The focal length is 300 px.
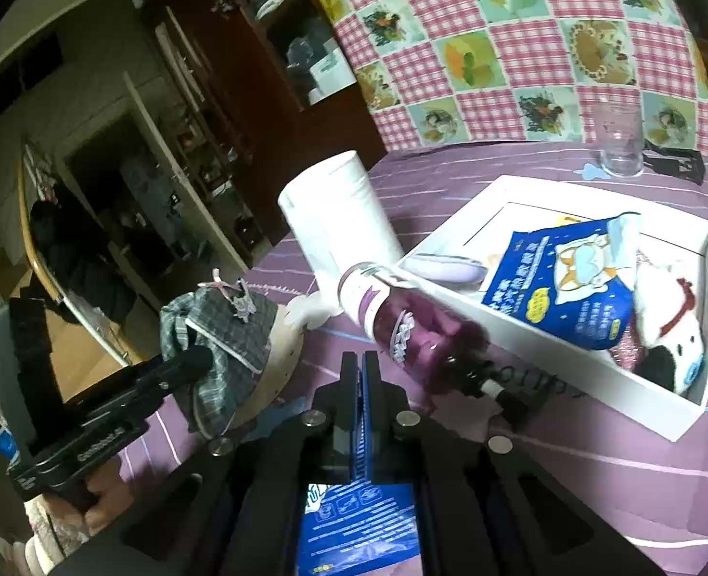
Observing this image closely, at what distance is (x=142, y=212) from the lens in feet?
9.07

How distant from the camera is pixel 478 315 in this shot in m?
0.19

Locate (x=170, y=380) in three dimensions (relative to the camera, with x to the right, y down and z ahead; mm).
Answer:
(-111, 56, 149)

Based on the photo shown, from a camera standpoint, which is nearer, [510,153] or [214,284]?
[214,284]

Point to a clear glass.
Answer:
(620, 137)

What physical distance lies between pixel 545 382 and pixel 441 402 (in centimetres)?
7.3

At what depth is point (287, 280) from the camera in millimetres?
439

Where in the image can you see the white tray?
(543, 353)

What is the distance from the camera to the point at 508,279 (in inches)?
8.16

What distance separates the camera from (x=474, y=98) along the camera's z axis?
453 mm

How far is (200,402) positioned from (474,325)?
0.18 meters

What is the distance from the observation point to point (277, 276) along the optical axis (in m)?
0.47

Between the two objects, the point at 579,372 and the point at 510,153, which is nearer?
the point at 579,372

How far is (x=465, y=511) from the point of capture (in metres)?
0.05

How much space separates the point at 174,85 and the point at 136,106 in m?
0.62

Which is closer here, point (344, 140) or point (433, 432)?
point (433, 432)

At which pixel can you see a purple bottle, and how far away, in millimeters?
[418, 329], 177 millimeters

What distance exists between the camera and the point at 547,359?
0.499 ft

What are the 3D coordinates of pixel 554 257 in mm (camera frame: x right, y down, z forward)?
(143, -21, 176)

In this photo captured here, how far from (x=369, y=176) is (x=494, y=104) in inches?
13.65

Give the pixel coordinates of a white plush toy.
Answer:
(668, 334)
